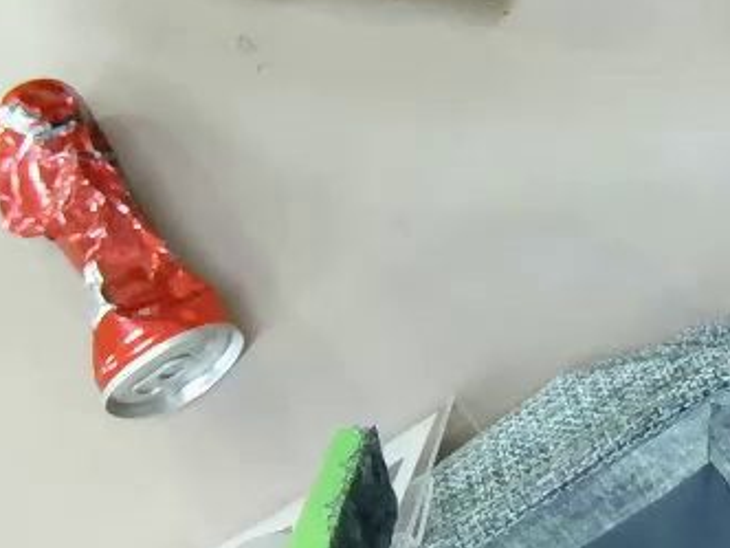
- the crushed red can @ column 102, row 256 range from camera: 0.255 m.
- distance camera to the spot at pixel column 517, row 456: 0.179 m.
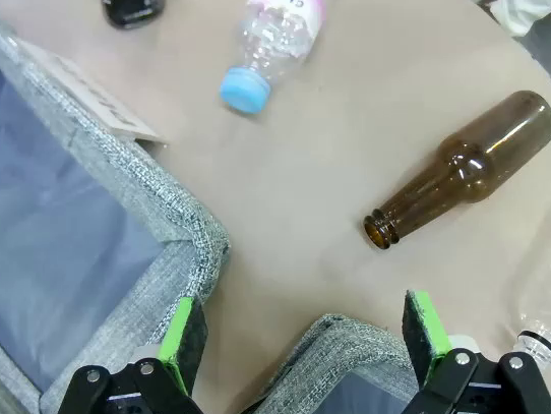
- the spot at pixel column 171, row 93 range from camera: 0.259 m.
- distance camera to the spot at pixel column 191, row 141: 0.256 m.
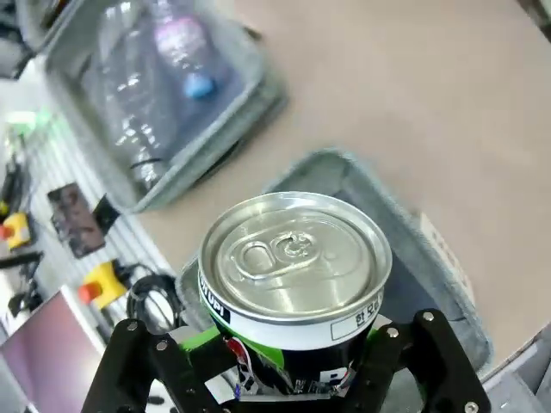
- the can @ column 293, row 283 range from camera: 0.093 m.
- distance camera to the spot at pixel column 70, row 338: 0.572 m.
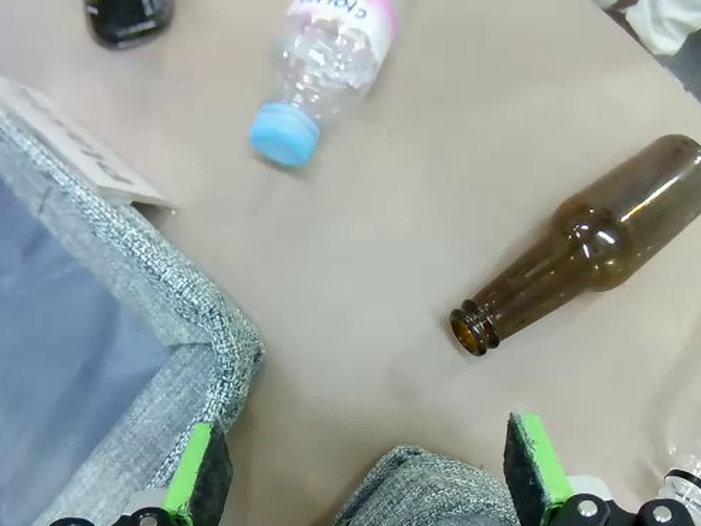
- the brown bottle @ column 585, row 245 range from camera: 0.233 m.
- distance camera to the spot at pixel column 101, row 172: 0.195 m.
